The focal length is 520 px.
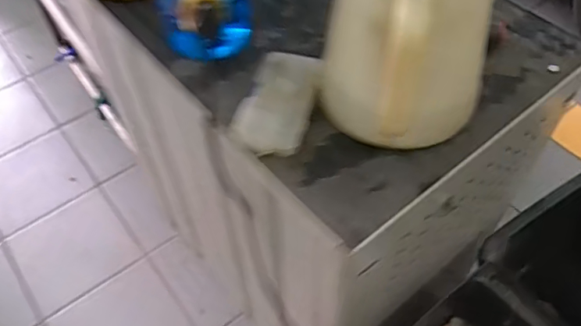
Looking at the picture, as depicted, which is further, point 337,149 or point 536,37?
point 536,37

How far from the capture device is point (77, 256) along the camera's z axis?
59.41 inches

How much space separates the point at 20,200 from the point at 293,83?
48.14 inches

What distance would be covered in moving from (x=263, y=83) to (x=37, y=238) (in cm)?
116.1

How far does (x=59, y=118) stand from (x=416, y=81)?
5.371 feet

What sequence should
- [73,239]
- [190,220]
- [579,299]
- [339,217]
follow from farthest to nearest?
[73,239] → [579,299] → [190,220] → [339,217]

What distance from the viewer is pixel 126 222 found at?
1.58 metres

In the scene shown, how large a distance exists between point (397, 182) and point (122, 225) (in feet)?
3.95

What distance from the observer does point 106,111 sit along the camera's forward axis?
158.1 centimetres

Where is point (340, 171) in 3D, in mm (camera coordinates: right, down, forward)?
(55, 9, 565)

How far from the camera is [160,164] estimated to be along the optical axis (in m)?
1.13

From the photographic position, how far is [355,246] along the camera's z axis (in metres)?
0.50

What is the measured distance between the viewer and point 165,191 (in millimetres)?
1147

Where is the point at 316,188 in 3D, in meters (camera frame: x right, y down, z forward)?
(0.028, 0.027, 0.555)

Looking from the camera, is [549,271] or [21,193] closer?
[549,271]

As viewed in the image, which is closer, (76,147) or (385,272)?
(385,272)

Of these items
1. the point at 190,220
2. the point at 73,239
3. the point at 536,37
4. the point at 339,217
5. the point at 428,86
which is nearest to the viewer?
the point at 428,86

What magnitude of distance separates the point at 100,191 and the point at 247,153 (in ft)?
3.77

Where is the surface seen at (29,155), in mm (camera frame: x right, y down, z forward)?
(-790, -22, 1566)

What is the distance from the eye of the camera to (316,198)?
549 millimetres

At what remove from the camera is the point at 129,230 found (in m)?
1.57

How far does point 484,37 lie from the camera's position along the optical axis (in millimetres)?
524

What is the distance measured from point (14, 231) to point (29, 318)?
25.9 centimetres
